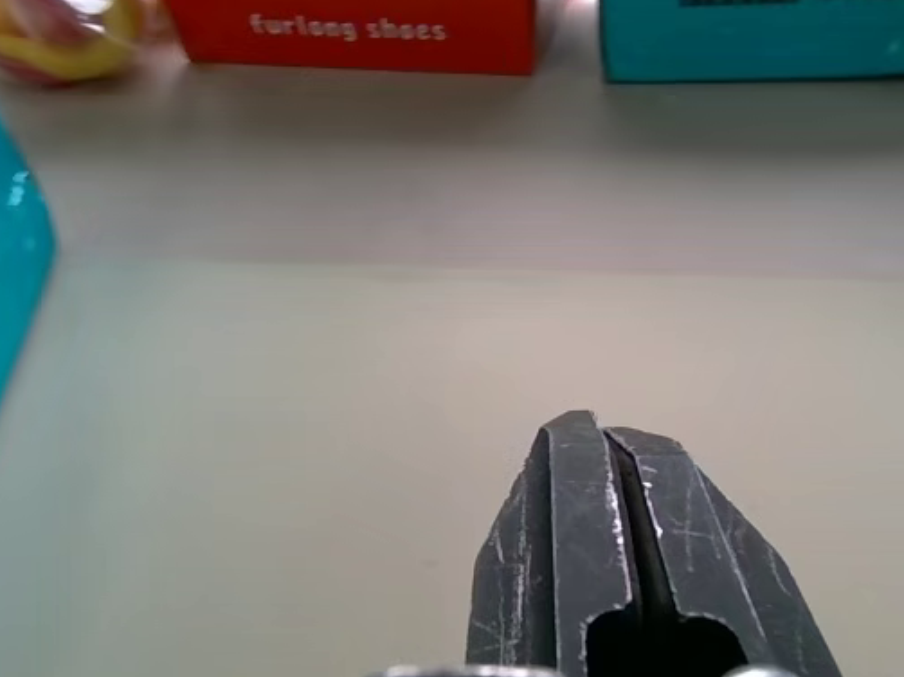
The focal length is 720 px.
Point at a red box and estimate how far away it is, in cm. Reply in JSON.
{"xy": [353, 20], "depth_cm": 26.7}
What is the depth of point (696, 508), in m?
0.072
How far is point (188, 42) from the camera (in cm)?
27.4
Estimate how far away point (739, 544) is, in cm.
6.9
